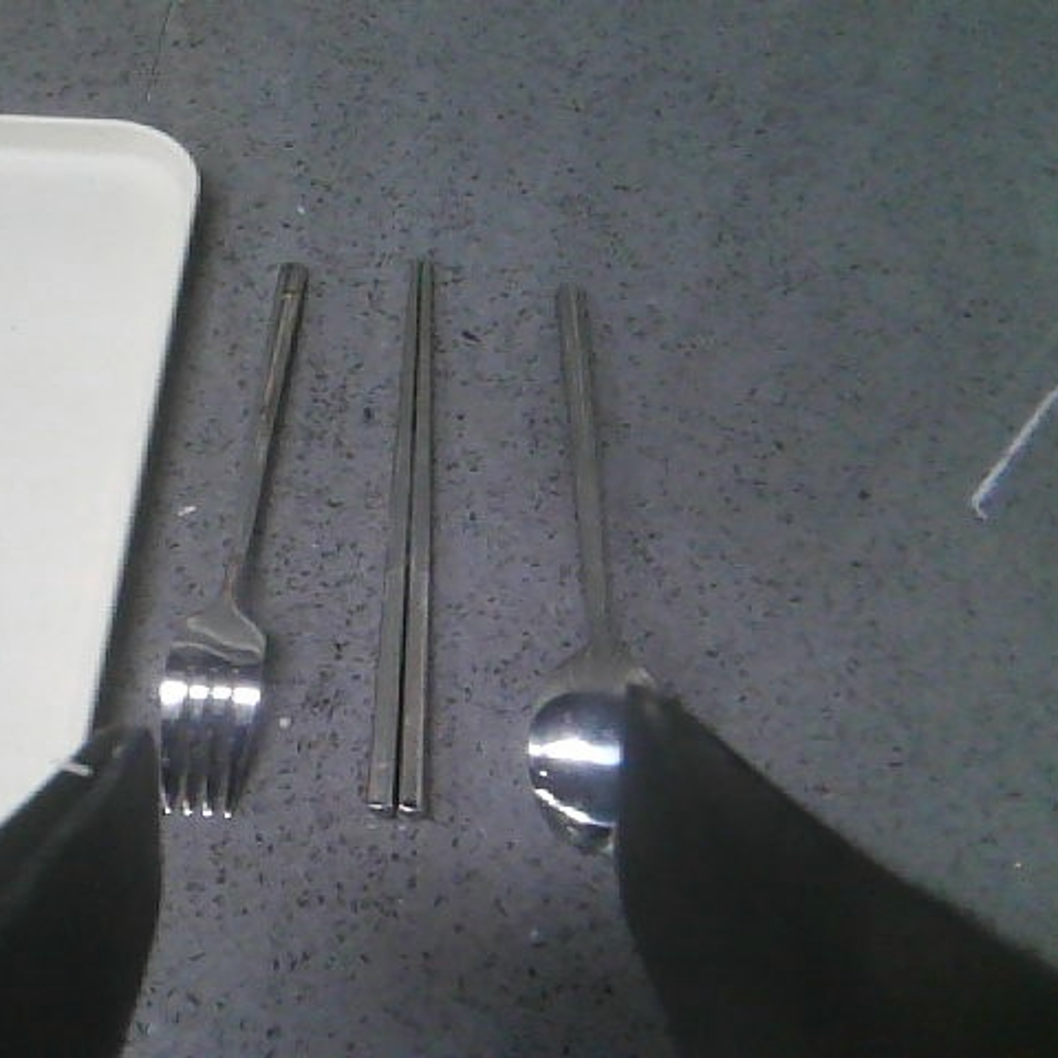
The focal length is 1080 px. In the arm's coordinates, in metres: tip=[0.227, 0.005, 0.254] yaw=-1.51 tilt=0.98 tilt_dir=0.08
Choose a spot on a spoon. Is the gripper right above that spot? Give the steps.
Spoon: at (574, 732)
Spot straight below the gripper: (424, 1043)
Gap right in the picture ≈ 0.040 m
Gap up in the picture ≈ 0.070 m
Picture right, in the arm's axes = (cos(yaw), sin(yaw)) = (cos(-1.51), sin(-1.51)) = (0.061, -0.998)
Picture up, in the arm's axes = (-sin(yaw), cos(yaw)) = (0.998, 0.061)
Move = gap right * picture right + gap up * picture up = 0.040 * (0.061, -0.998) + 0.070 * (0.998, 0.061) = (0.072, -0.036) m
New position = tip + move = (0.227, 0.005) + (0.072, -0.036) = (0.299, -0.031) m
Length of the move = sqrt(0.072^2 + (-0.036)^2) = 0.080 m
Lined up (within 0.02 m)? 0.080 >= 0.02, so no
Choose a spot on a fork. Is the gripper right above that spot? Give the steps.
Fork: at (212, 684)
Spot straight below the gripper: (424, 1043)
Gap right in the picture ≈ -0.051 m
Gap up in the picture ≈ 0.082 m
Picture right, in the arm's axes = (cos(yaw), sin(yaw)) = (cos(-1.51), sin(-1.51)) = (0.061, -0.998)
Picture up, in the arm's axes = (-sin(yaw), cos(yaw)) = (0.998, 0.061)
Move = gap right * picture right + gap up * picture up = -0.051 * (0.061, -0.998) + 0.082 * (0.998, 0.061) = (0.079, 0.056) m
New position = tip + move = (0.227, 0.005) + (0.079, 0.056) = (0.306, 0.061) m
Length of the move = sqrt(0.079^2 + 0.056^2) = 0.097 m
Lined up (within 0.02 m)? 0.097 >= 0.02, so no
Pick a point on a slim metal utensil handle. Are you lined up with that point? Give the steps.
Slim metal utensil handle: at (574, 325)
Spot straight below the gripper: (424, 1043)
Gap right in the picture ≈ 0.056 m
Gap up in the picture ≈ 0.206 m
Picture right, in the arm's axes = (cos(yaw), sin(yaw)) = (cos(-1.51), sin(-1.51)) = (0.061, -0.998)
Picture up, in the arm's axes = (-sin(yaw), cos(yaw)) = (0.998, 0.061)
Move = gap right * picture right + gap up * picture up = 0.056 * (0.061, -0.998) + 0.206 * (0.998, 0.061) = (0.209, -0.043) m
New position = tip + move = (0.227, 0.005) + (0.209, -0.043) = (0.436, -0.038) m
Length of the move = sqrt(0.209^2 + (-0.043)^2) = 0.213 m
Lined up (within 0.02 m)? 0.213 >= 0.02, so no
